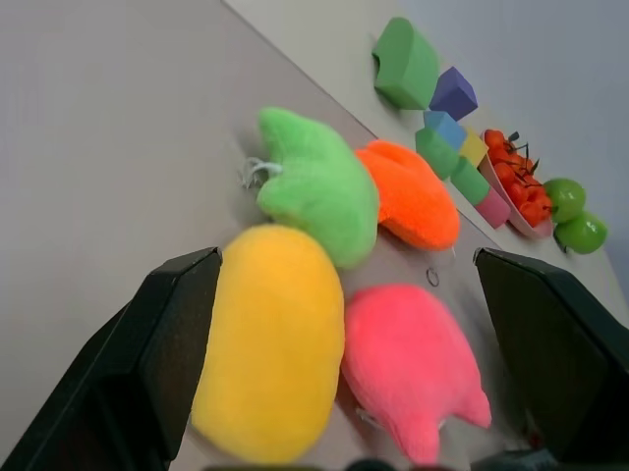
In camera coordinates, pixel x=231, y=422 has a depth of 14.4 centimetres.
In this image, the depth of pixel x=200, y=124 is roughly 22.5 centimetres.
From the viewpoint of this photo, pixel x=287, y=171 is 20.7 centimetres away.
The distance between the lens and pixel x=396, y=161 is 31.8 centimetres.
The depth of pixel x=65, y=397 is 5.6 centimetres.
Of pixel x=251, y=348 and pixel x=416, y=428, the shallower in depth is pixel x=251, y=348.
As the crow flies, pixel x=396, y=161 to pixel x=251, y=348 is 21.6 centimetres.
